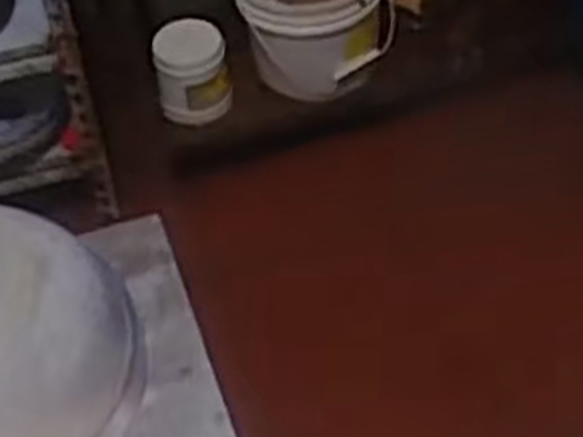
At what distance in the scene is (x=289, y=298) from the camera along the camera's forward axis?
6.745 feet

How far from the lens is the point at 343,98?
195.9 cm

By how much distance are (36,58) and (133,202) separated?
0.309 meters

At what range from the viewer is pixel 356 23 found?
6.228ft

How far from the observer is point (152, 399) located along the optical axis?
0.776 meters

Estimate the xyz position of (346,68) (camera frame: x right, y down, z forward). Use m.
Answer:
(0.092, -0.252, 1.937)

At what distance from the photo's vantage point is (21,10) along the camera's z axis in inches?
64.75

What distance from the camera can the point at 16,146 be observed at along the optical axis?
5.979 feet

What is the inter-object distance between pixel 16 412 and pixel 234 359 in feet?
4.599

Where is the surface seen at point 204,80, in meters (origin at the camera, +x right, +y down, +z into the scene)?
(-0.148, -0.234, 1.958)

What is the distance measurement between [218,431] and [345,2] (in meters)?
1.245

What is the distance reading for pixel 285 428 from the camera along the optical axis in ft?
7.110

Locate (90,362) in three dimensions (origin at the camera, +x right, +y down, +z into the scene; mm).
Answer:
(-129, 92, 745)

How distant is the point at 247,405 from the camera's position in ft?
7.001

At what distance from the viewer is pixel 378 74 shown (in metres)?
1.952

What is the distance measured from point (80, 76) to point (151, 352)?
3.356 feet
